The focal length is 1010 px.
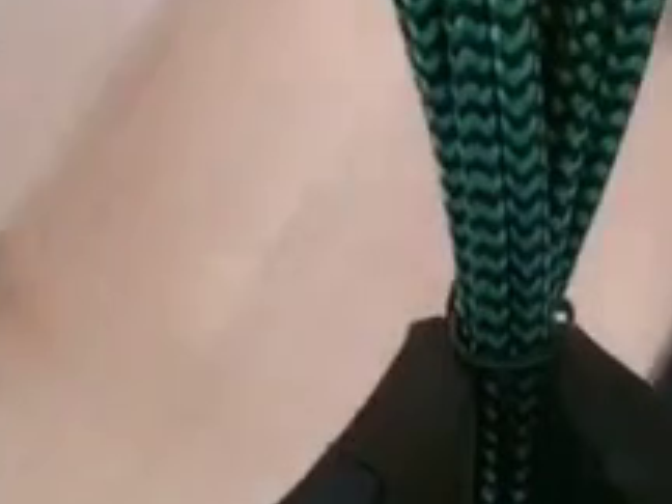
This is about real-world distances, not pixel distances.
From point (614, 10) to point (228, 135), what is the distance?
12.5cm

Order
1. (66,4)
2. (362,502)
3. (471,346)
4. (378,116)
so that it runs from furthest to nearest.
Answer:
(378,116), (66,4), (471,346), (362,502)

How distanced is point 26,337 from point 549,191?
0.131 metres

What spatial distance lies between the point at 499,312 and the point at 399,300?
5.08 inches

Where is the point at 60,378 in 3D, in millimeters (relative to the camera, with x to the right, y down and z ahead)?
(-51, 24, 196)

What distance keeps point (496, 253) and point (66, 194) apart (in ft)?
0.396

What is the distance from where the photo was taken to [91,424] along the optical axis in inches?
7.85

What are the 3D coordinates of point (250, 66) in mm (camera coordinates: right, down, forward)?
(-16, -36, 198)

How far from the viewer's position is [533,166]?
85 mm

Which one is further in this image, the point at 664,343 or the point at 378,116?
the point at 664,343

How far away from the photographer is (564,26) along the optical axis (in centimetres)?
8.3

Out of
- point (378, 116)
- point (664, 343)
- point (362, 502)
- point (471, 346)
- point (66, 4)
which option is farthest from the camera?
point (664, 343)

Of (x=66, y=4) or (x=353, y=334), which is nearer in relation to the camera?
(x=66, y=4)

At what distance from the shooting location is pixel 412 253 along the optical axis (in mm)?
218

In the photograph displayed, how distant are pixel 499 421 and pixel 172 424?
124 millimetres

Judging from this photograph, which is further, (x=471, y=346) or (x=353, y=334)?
(x=353, y=334)

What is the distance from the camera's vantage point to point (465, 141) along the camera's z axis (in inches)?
3.32

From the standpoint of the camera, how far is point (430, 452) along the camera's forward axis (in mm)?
75

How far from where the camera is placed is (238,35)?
0.196m

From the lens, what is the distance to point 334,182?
20.8cm

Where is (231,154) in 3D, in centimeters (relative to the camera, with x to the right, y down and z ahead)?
(-2.0, -1.9, 19.9)

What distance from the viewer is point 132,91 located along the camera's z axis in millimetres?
190
